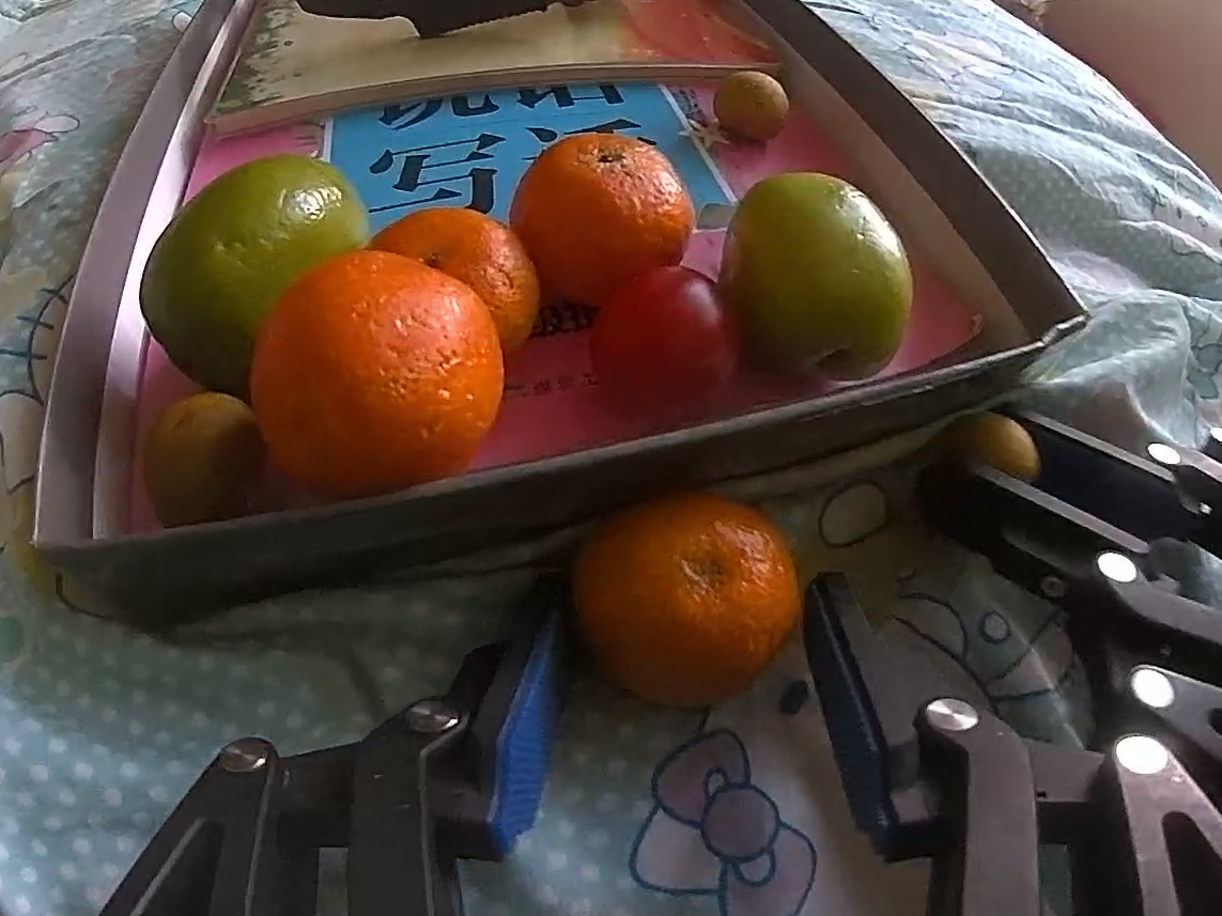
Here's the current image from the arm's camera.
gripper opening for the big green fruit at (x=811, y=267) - 0.04m
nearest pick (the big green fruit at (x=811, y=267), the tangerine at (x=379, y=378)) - The tangerine
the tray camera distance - 0.09m
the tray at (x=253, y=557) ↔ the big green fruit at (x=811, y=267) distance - 0.11m
